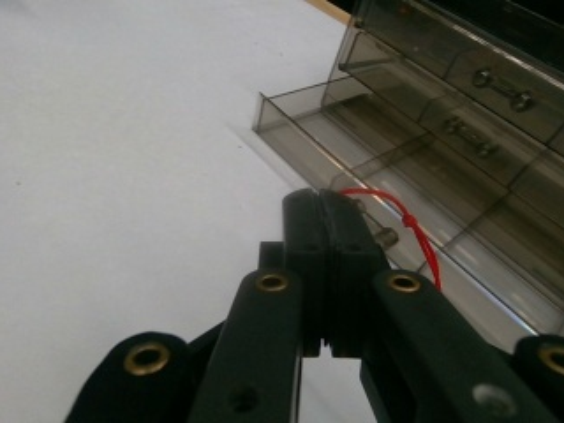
Seen from the camera, the spot at (55, 115) lies at a depth of 23.9 cm.
The vector from the spot at (295, 108) to the bottom drawer located at (443, 219) has a length of 13.4 cm.
Along the camera's viewing axis, the bottom drawer located at (443, 219) is 25.8 cm out.
The distance from the camera to the spot at (175, 379) comes out to 5.4 cm.
Measured from the camera, the spot at (295, 108) is 29.1 cm away.
Of the spot at (207, 131) and the spot at (252, 30), the one farther from the camera is the spot at (252, 30).
